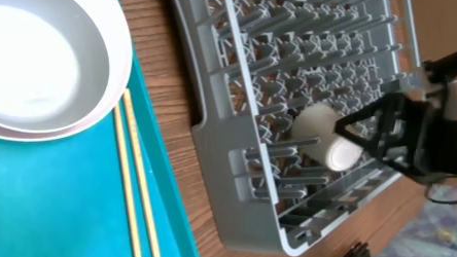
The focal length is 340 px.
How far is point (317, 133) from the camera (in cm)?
44.3
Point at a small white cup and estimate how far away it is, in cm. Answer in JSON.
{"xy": [335, 152], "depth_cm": 42.7}
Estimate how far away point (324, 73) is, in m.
0.57
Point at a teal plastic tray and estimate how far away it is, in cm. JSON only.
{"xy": [26, 219], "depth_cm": 28.5}
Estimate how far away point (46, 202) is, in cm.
29.6
